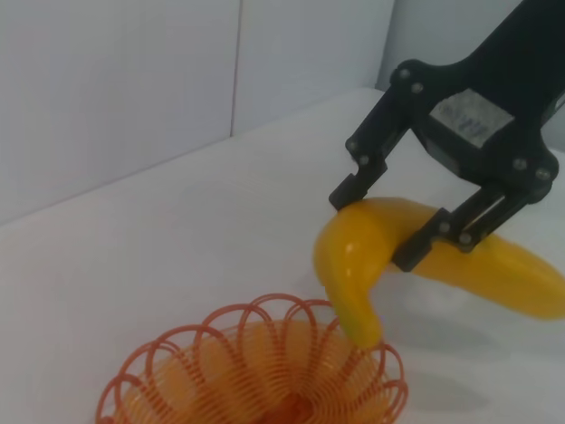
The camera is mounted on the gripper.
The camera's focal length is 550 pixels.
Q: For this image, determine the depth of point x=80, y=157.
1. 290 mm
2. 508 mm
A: 2
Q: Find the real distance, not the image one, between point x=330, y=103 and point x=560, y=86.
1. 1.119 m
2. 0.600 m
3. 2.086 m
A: 2
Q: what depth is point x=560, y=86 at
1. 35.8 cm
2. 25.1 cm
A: 2
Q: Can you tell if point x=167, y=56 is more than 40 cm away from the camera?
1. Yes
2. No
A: 1
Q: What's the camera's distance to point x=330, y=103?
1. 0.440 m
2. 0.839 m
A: 2
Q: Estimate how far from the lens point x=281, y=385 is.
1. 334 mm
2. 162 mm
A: 1
